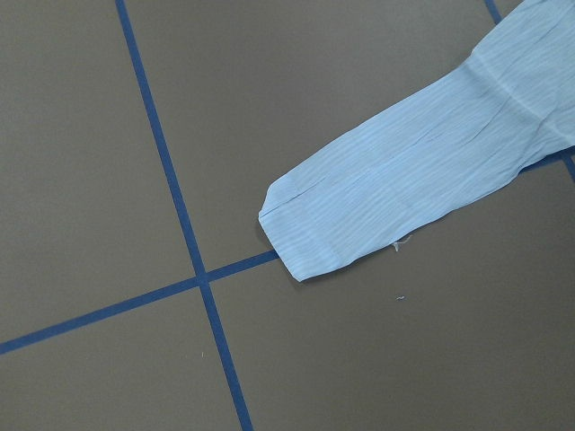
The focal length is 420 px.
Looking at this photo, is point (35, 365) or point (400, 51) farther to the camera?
point (400, 51)

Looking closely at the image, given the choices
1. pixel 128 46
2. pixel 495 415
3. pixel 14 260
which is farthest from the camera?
pixel 128 46

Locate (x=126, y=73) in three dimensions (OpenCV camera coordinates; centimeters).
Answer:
(-17.7, -15.9, 45.7)

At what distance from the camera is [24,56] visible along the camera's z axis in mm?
460

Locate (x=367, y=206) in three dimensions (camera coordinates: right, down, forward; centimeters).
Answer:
(8.1, -1.2, 42.6)

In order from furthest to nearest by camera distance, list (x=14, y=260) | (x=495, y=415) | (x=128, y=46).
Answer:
1. (x=128, y=46)
2. (x=14, y=260)
3. (x=495, y=415)

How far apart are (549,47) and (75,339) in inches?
23.18

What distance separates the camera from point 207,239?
421 millimetres

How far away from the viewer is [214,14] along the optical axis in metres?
0.472

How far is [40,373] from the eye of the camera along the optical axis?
0.393 meters

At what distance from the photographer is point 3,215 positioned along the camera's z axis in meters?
0.424

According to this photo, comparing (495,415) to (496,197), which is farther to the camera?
(496,197)

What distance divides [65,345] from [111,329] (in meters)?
0.046

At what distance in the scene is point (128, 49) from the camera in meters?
0.463

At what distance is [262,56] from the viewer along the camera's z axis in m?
0.462

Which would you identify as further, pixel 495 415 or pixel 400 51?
pixel 400 51

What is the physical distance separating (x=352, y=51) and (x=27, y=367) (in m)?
0.463

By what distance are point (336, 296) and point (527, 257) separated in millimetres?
197

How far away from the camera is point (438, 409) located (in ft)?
1.277

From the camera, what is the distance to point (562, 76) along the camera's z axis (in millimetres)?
459

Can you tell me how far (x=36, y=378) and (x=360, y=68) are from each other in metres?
0.453

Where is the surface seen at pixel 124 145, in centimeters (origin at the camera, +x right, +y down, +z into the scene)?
(-17.2, -7.7, 44.0)

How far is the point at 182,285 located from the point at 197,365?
0.077 m
